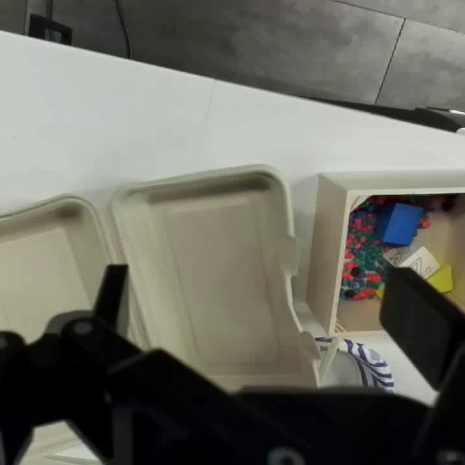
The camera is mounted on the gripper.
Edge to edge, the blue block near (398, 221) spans 0.034 meters.
